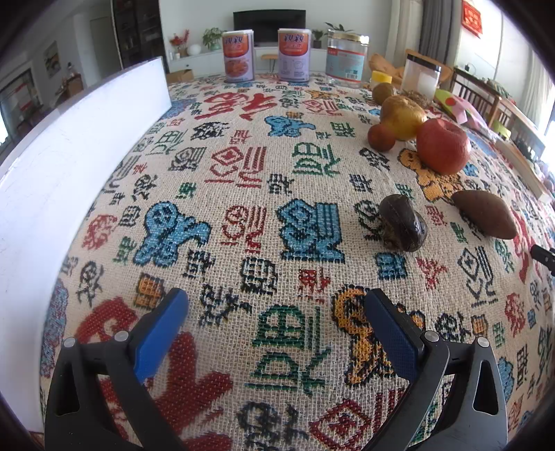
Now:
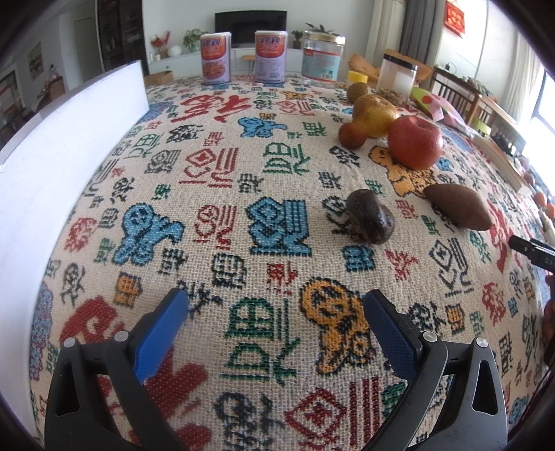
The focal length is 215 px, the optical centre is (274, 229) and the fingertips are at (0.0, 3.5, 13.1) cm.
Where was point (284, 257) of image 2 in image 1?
[316, 263]
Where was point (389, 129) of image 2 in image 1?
[417, 132]
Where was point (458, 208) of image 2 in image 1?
[485, 215]
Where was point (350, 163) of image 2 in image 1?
[380, 166]
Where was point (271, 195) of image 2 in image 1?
[302, 197]
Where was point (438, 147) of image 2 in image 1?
[467, 152]
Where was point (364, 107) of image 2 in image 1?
[392, 108]
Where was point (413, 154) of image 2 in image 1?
[442, 158]
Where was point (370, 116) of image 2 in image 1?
[399, 117]
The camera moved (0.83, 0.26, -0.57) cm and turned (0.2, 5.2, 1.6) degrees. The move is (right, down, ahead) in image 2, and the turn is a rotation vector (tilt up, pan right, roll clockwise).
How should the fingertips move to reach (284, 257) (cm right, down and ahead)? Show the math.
Same point in image 1: (316, 263)
Lens distortion: too large to triangulate
Depth by eye ≈ 13.4 cm
Right of the camera = (x - centre x) · depth / focal length = (284 - 274) · 13.4 / 215 = 0.6 cm
Down from the camera = (y - centre y) · depth / focal length = (257 - 229) · 13.4 / 215 = 1.7 cm
From the fingertips = (right, down, depth) - fingertips = (0.6, 1.7, 13.4) - (0.0, 3.5, 13.1) = (0.6, -1.8, 0.3) cm
Between the fingers? maybe
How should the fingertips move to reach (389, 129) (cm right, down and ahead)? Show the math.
Same point in image 1: (417, 132)
Lens distortion: too large to triangulate
Depth by eye ≈ 20.3 cm
Right of the camera ≈ 13.3 cm
Down from the camera ≈ -11.6 cm
From the fingertips = (right, down, depth) - fingertips = (13.3, -11.6, 20.3) - (0.0, 3.5, 13.1) = (13.3, -15.1, 7.2) cm
Between the fingers? no
